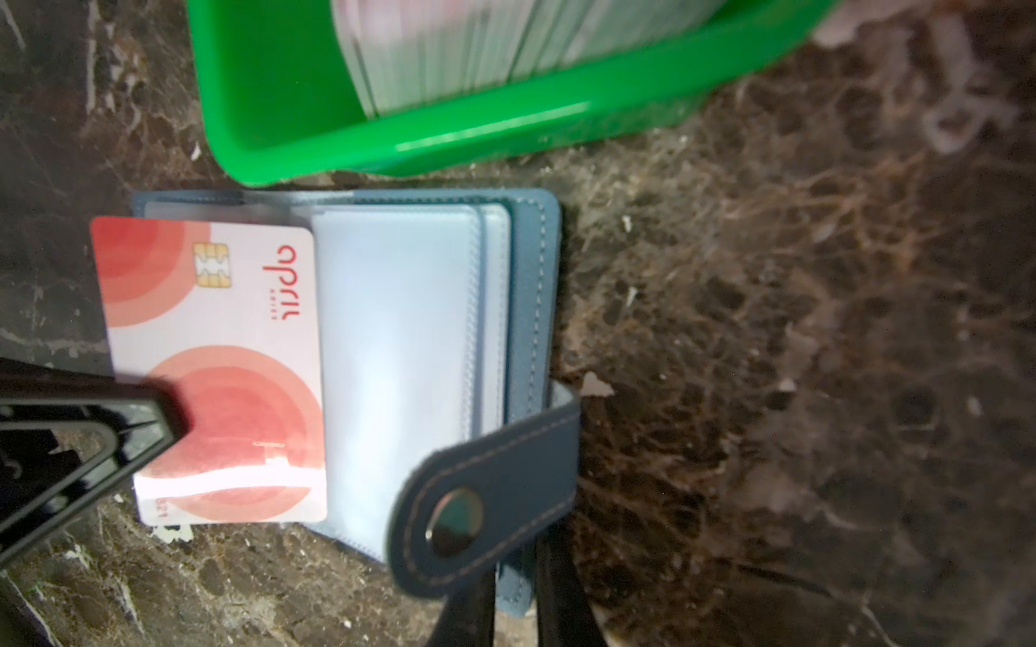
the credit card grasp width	2.1 inches
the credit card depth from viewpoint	4.0 inches
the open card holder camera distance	3.7 inches
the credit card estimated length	3.3 inches
